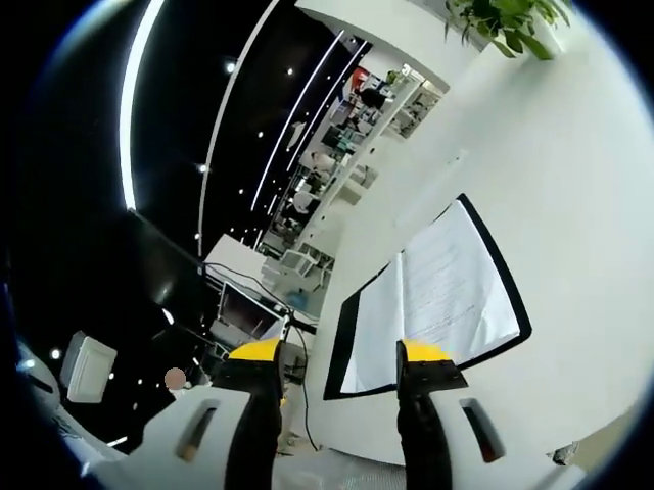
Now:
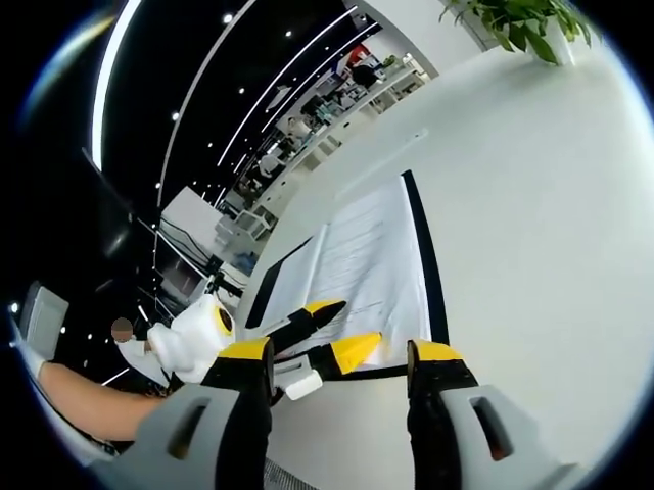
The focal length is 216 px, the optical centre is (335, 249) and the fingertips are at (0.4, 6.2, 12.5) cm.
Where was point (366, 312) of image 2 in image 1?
[464, 317]
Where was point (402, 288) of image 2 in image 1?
[490, 292]
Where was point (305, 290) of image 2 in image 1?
[399, 312]
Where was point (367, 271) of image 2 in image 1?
[454, 285]
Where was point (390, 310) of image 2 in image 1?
[482, 310]
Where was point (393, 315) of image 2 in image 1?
[486, 314]
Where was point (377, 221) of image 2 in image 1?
[451, 243]
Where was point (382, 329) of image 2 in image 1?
[482, 326]
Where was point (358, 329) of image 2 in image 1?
[460, 331]
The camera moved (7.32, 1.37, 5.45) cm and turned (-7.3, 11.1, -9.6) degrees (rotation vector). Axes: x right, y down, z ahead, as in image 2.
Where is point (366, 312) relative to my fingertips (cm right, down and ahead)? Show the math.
In image 1: (464, 317)
Lens distortion: too large to triangulate
Depth by eye ≈ 21.8 cm
Right of the camera ≈ 3.2 cm
Down from the camera ≈ 6.6 cm
From the fingertips = (right, down, depth) - fingertips = (3.2, 6.6, 21.8) - (0.4, 6.2, 12.5) = (2.8, 0.4, 9.3) cm
Between the fingers? no
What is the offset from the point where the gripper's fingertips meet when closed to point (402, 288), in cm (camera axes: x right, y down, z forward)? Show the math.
In image 1: (490, 292)
Lens distortion: too large to triangulate
Depth by eye ≈ 20.1 cm
Right of the camera ≈ 6.4 cm
Down from the camera ≈ 3.8 cm
From the fingertips = (right, down, depth) - fingertips = (6.4, 3.8, 20.1) - (0.4, 6.2, 12.5) = (6.0, -2.4, 7.6) cm
Between the fingers? no
